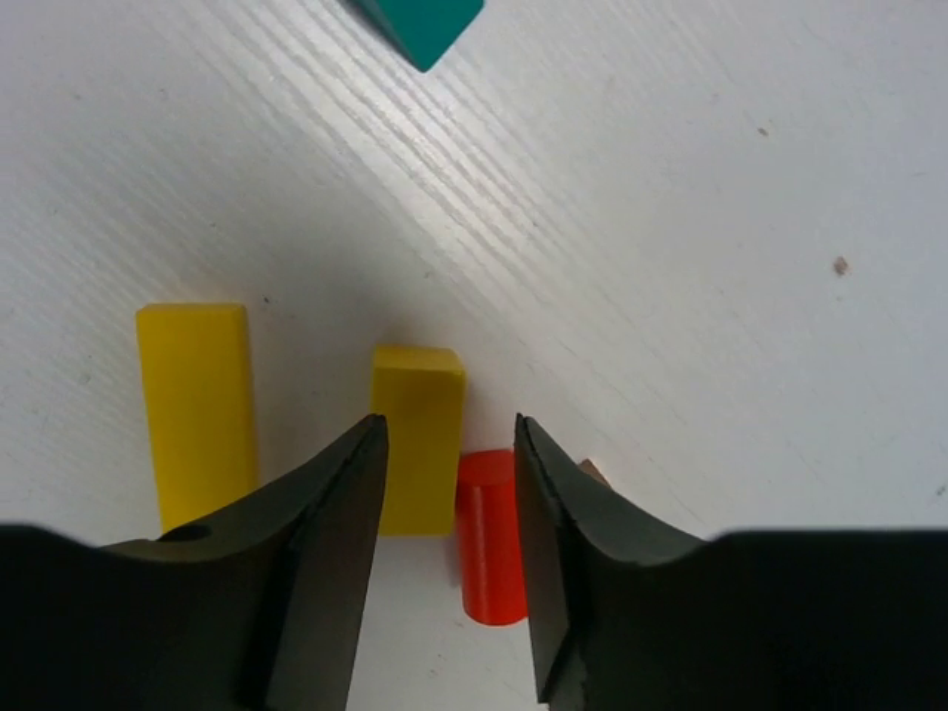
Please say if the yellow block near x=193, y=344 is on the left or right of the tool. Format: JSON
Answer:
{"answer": "left"}
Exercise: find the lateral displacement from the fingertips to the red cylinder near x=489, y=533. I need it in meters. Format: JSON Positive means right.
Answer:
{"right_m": 0.011}
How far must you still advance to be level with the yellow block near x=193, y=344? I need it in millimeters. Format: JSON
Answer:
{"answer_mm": 18}
